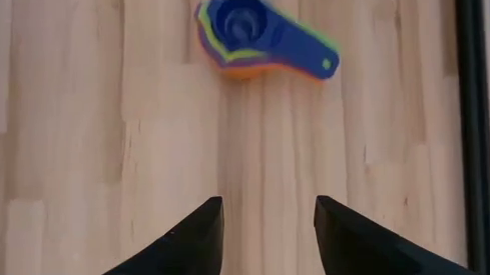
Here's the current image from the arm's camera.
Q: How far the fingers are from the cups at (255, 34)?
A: about 9.6 in
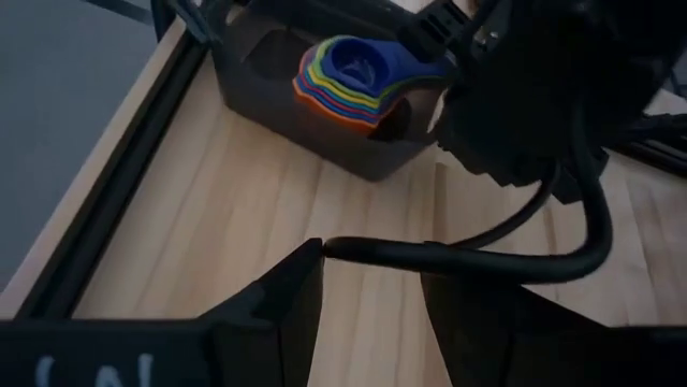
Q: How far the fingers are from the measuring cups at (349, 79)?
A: about 7.4 in
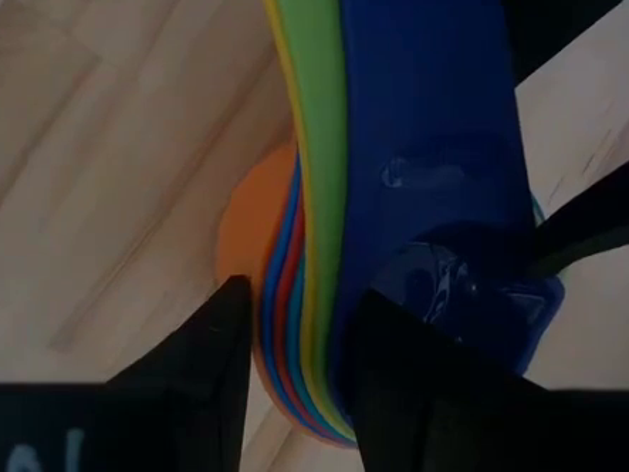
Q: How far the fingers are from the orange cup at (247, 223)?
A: about 1.0 in
